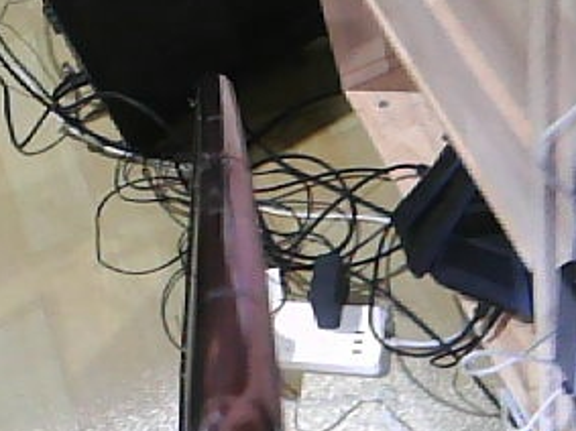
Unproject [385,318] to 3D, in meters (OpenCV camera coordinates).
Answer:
(0.128, 0.133, 1.310)

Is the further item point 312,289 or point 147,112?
point 147,112

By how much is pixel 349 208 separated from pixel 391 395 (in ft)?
0.96

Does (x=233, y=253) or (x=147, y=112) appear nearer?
(x=233, y=253)

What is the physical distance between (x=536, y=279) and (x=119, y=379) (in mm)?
706

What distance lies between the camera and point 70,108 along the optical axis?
5.435 ft

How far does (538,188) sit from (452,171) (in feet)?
1.42

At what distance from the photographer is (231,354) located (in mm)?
108

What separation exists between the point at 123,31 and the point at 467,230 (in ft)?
1.94

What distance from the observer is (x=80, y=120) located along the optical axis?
1643mm

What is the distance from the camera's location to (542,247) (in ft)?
2.44

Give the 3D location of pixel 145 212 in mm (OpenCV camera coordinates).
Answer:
(-210, -5, 1496)

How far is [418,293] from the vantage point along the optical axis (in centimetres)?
132.8

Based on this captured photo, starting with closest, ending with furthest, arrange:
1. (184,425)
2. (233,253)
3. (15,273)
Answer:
(184,425) → (233,253) → (15,273)

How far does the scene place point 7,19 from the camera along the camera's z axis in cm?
181.5

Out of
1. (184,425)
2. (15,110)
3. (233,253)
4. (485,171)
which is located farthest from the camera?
(15,110)

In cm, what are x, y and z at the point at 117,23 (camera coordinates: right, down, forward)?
(-23.6, -26.7, 141.1)

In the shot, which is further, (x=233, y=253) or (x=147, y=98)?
(x=147, y=98)

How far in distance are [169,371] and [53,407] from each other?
164mm

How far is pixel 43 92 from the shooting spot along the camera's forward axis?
169.1 cm

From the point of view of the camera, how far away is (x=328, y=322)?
4.262 ft

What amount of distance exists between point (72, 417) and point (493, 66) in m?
0.84

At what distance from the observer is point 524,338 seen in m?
1.14
